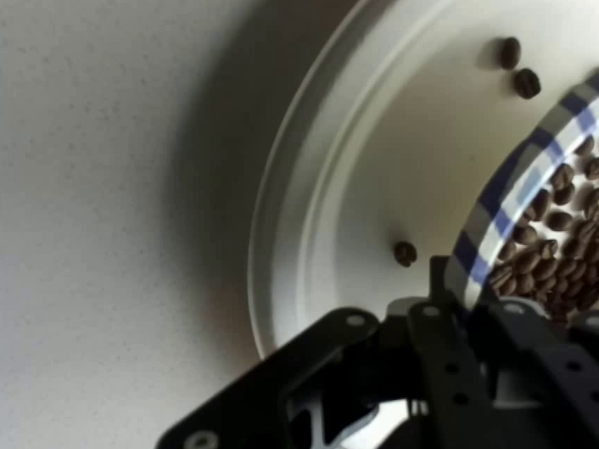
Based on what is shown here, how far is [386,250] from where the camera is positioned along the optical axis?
179mm

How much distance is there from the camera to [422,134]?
0.17m

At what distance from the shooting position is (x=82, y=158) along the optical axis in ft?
0.45

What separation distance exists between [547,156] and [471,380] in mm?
63

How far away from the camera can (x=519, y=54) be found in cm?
16.2

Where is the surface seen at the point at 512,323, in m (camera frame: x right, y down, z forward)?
(0.050, 0.024, 0.117)

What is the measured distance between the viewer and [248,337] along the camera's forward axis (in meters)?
0.18

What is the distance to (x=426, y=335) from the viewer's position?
0.366 ft

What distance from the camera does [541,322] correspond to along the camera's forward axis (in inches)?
4.58

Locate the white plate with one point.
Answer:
(299, 205)

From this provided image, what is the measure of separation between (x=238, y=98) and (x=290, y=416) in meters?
0.09

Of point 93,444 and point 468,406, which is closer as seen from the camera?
point 468,406

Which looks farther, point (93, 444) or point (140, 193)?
point (93, 444)

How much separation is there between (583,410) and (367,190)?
9.9cm

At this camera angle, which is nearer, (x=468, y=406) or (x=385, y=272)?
(x=468, y=406)

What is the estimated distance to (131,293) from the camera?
15.7cm

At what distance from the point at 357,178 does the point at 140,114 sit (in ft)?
0.22

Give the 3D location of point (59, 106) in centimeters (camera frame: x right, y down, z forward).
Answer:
(-5.6, -2.8, 13.0)
